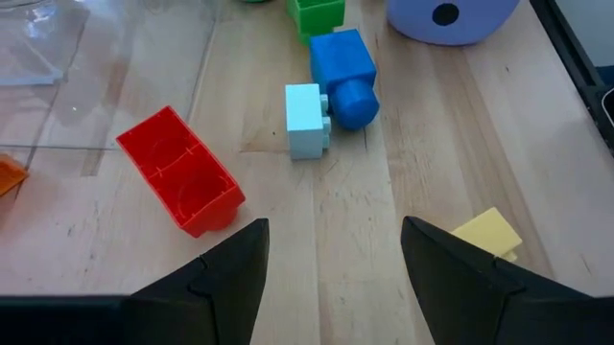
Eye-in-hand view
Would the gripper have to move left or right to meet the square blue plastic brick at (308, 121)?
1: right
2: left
2
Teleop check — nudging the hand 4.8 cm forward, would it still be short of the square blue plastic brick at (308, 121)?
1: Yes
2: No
1
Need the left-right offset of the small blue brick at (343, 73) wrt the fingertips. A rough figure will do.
right by 1 cm
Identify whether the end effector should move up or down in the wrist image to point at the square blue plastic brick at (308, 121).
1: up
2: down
1
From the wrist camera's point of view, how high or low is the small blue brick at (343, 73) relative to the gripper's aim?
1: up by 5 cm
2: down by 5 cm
1
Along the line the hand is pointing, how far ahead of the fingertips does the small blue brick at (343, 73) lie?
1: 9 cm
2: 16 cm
1
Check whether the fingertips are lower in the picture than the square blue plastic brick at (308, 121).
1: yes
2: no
1
